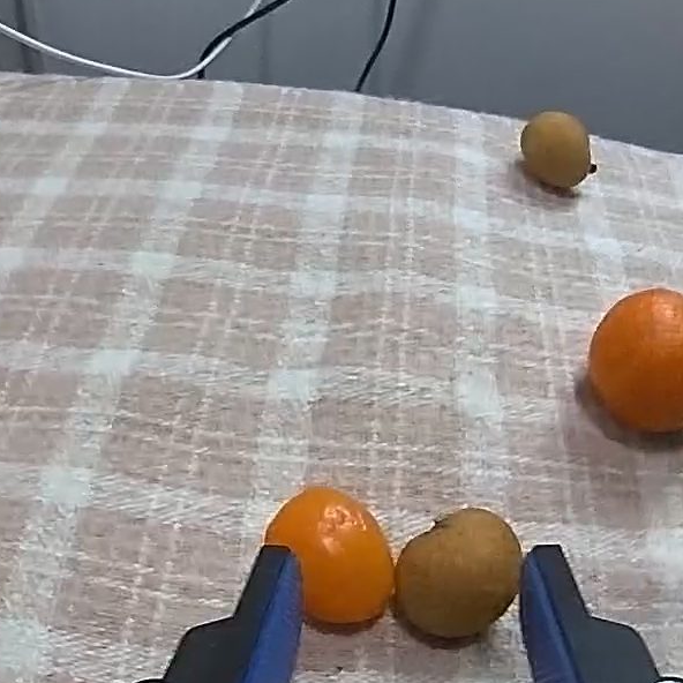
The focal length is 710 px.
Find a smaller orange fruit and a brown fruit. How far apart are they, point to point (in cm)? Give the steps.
Smaller orange fruit: pixel (345, 561), depth ~ 13.5 cm
Brown fruit: pixel (460, 571), depth ~ 13.5 cm
Gap in the image plane ~ 2.3 cm
Depth gap = 13.5 - 13.5 = 0.0 cm
Straight-line distance = sqrt(gap in the image plane**2 + depth gap**2) = sqrt(2.3**2 + 0.0**2) = 2.3 cm
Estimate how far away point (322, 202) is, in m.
0.229
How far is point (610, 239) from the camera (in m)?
0.245
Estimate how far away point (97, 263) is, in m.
0.194
